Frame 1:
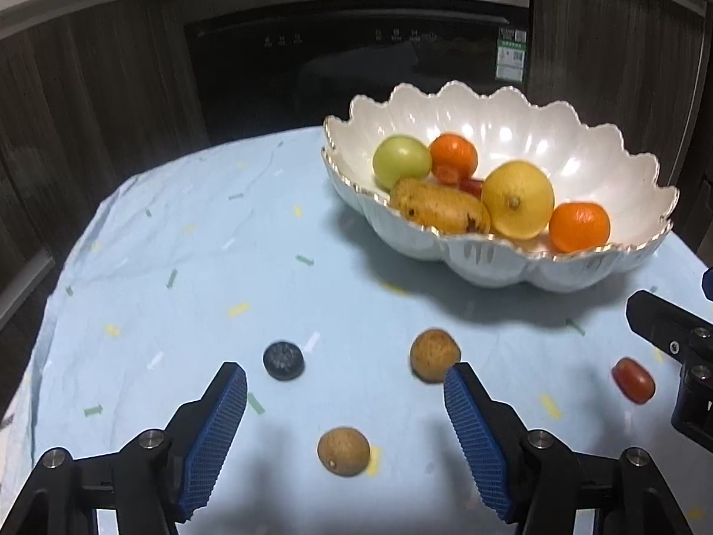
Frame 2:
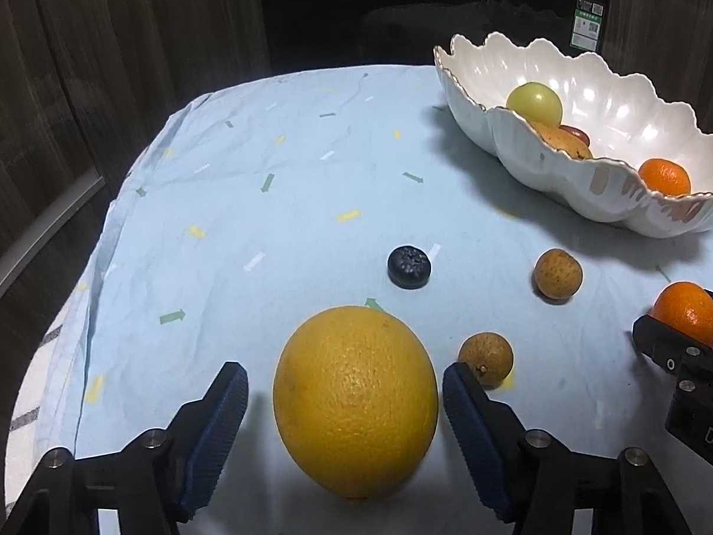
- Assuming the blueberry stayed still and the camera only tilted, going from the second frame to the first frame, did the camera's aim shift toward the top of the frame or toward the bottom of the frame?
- toward the top of the frame
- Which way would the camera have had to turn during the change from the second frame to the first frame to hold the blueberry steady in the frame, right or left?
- left
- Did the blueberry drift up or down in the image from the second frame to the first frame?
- down
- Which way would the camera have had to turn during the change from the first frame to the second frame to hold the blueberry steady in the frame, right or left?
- right
